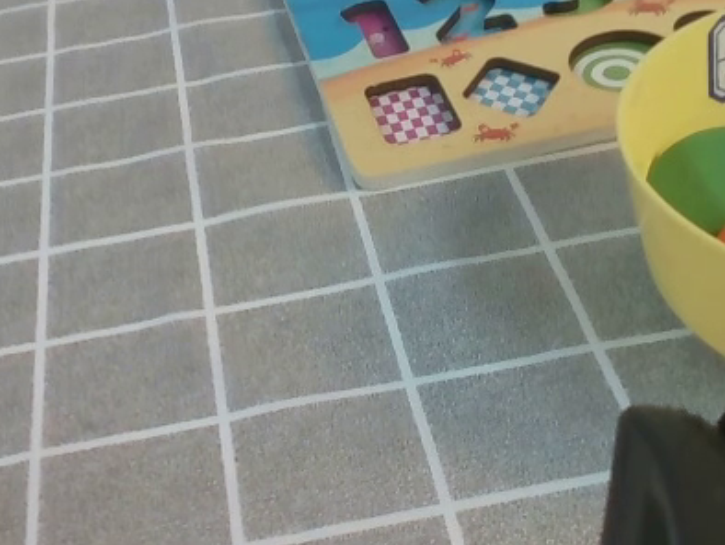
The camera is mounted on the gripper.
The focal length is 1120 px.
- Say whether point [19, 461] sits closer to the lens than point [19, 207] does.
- yes
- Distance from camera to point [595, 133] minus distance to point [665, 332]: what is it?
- Point [595, 133] sits 5.8 centimeters further back.
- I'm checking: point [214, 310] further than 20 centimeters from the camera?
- yes
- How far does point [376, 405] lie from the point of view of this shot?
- About 28.1 centimeters.
